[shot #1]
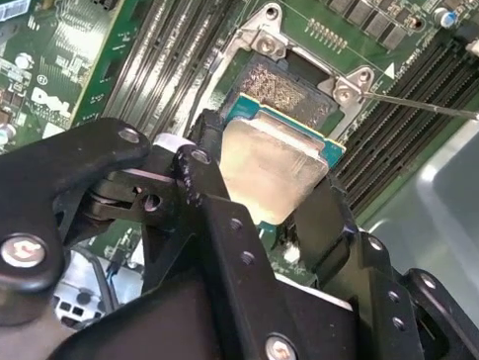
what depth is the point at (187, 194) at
98 millimeters.
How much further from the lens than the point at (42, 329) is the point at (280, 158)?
83 millimeters.
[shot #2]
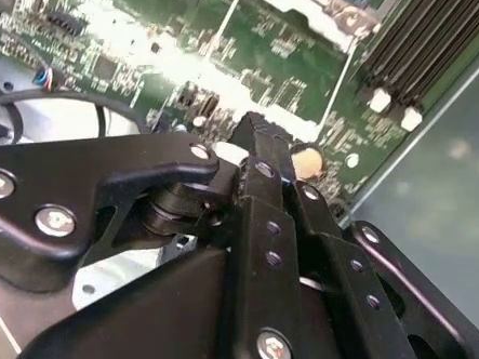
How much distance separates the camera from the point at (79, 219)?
72 millimeters.
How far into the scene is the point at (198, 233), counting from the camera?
115 millimeters.
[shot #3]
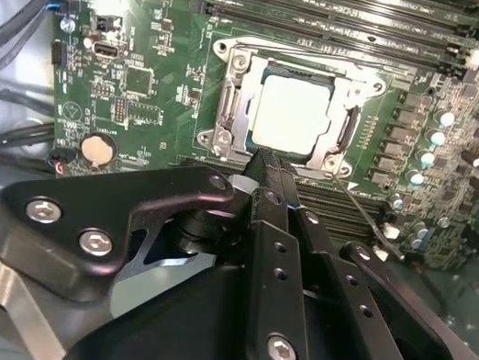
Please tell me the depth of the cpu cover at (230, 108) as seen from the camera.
219 millimeters.
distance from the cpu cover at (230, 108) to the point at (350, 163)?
87 millimeters.
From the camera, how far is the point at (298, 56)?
208 millimeters.
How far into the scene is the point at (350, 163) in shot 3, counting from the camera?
238 millimeters.
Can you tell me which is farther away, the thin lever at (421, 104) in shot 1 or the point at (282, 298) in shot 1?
The thin lever at (421, 104) in shot 1.
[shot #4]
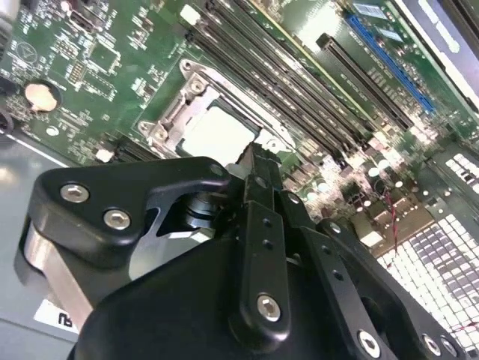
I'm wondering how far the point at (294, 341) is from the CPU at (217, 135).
166 millimeters.
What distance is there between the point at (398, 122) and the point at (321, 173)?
68 millimeters.
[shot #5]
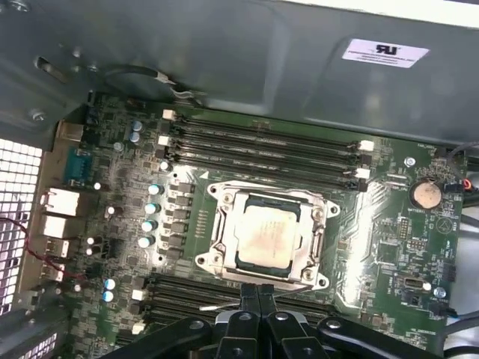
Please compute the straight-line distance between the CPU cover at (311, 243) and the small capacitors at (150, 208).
125 millimeters.
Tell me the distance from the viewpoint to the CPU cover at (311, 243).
223 millimeters.
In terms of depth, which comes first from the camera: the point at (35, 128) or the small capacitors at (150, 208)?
The point at (35, 128).
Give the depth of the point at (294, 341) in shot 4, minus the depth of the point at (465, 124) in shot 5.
-120 millimeters.
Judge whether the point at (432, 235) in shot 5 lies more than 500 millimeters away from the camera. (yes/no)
No.
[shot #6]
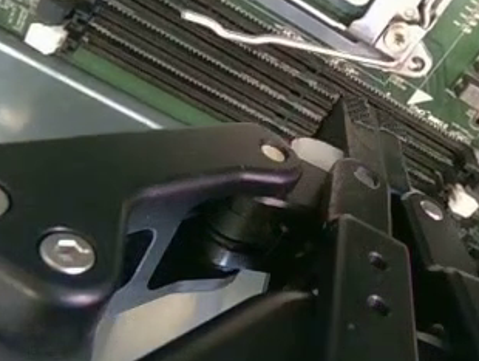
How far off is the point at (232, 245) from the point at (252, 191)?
11 millimeters.
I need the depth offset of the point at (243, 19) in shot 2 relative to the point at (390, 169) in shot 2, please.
-35 millimeters.
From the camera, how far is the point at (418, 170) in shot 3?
237 millimeters.
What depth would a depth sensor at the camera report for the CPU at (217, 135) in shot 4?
214 millimeters.
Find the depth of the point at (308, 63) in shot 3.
209 millimeters.
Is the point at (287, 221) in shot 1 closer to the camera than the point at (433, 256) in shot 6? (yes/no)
No.
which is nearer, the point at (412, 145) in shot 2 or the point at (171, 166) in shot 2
The point at (171, 166) in shot 2.
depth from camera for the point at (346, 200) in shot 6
107 millimeters.
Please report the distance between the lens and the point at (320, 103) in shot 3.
213 millimeters.
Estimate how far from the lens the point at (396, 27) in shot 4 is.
124 millimeters.
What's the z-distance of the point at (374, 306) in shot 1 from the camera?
86 millimeters.
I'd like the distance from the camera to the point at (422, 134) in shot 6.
211 millimeters.
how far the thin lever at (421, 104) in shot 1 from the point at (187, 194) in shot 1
150 millimeters.
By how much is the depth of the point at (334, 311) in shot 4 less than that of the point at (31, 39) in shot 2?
151 millimeters.
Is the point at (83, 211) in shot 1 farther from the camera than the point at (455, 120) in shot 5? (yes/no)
No.
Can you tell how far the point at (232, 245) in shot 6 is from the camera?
109 millimeters.
